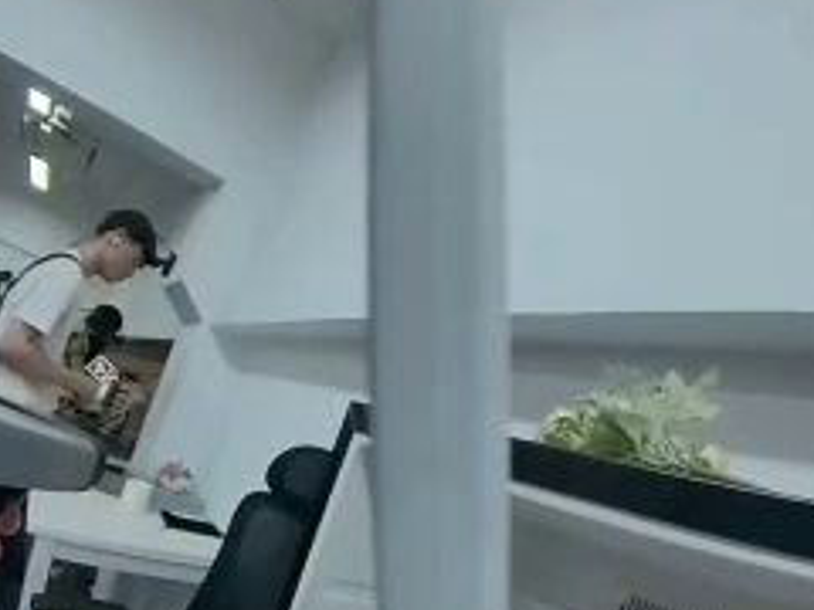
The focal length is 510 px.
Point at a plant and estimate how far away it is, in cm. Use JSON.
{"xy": [635, 418], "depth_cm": 41.2}
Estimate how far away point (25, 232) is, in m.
4.391
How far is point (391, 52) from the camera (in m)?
0.050
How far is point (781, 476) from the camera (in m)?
0.566
